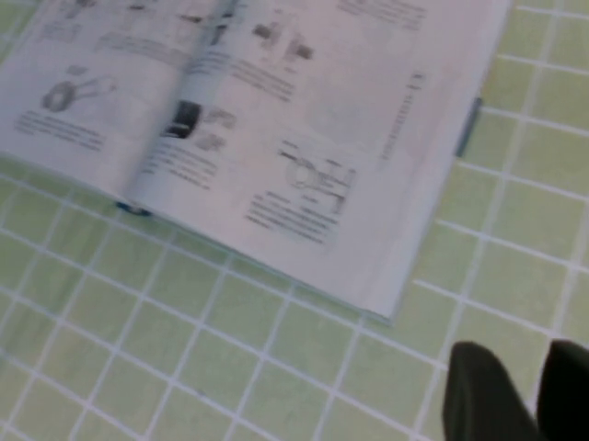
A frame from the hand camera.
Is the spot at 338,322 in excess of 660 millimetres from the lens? No
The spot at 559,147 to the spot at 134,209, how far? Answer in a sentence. The direct distance between the spot at 559,147 and the spot at 134,209 works out to 282 millimetres.
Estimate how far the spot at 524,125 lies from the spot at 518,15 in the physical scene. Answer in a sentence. The actual distance between the spot at 518,15 and the spot at 524,125 is close to 83 millimetres.
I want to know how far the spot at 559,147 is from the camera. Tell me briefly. The depth of the spot at 559,147 is 340 millimetres.
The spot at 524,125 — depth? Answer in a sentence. The spot at 524,125 lies at roughly 351 millimetres from the camera.
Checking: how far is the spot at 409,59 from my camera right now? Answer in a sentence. The range from the camera to the spot at 409,59 is 380 millimetres.
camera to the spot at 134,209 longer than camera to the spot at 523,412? Yes
